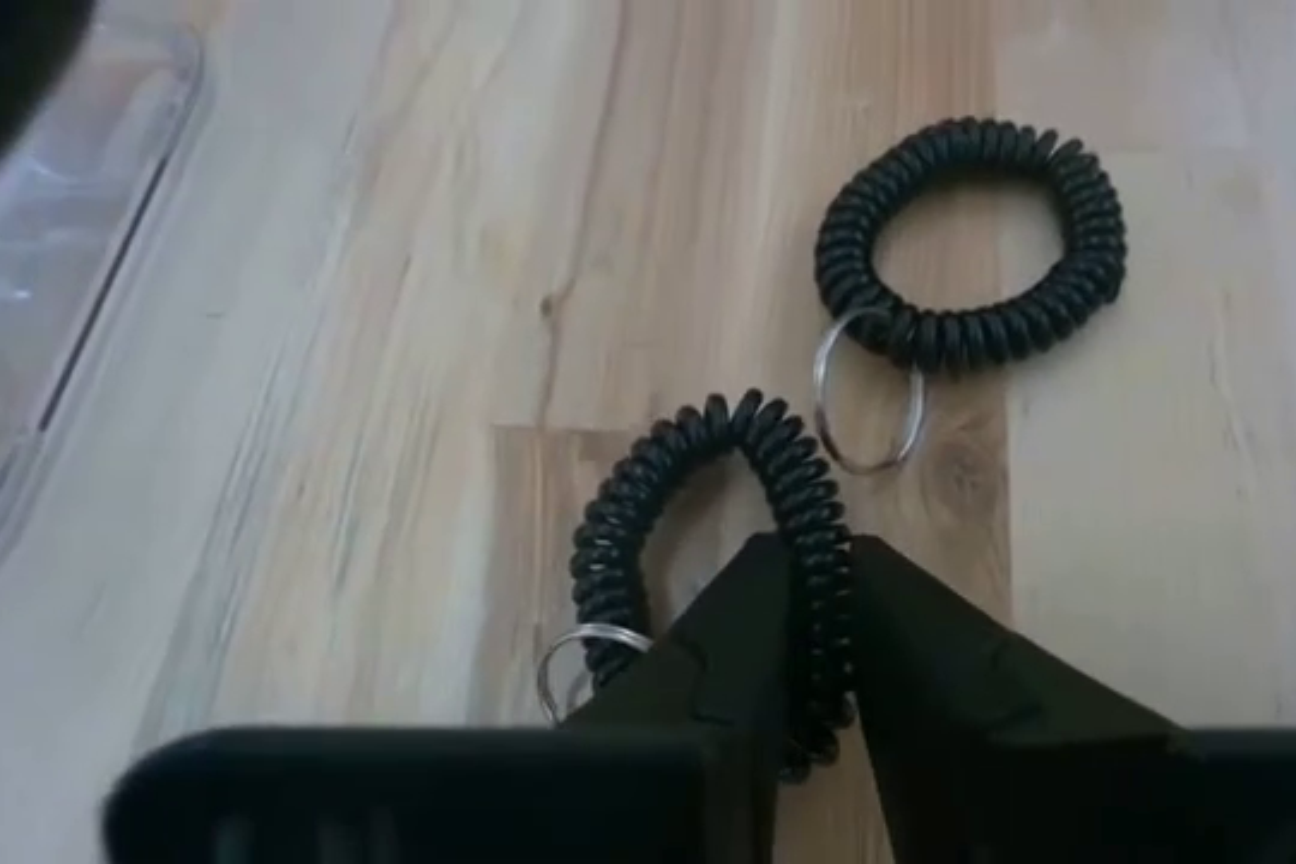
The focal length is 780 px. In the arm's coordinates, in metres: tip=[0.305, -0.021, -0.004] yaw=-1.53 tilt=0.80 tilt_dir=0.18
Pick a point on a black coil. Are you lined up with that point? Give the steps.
Black coil: at (966, 147)
Where the gripper would land, going straight down: (823, 587)
Offset right in the image ~ 0.029 m
Offset up in the image ~ 0.074 m
Image right, in the arm's axes = (cos(yaw), sin(yaw)) = (cos(-1.53), sin(-1.53)) = (0.041, -0.999)
Image up, in the arm's axes = (-sin(yaw), cos(yaw)) = (0.999, 0.041)
Move = offset right * image right + offset up * image up = 0.029 * (0.041, -0.999) + 0.074 * (0.999, 0.041) = (0.075, -0.026) m
Target = tip + move = (0.305, -0.021) + (0.075, -0.026) = (0.380, -0.047) m
Distance to move = sqrt(0.075**2 + (-0.026)**2) = 0.079 m
Lined up (within 0.02 m)? 0.079 >= 0.02, so no
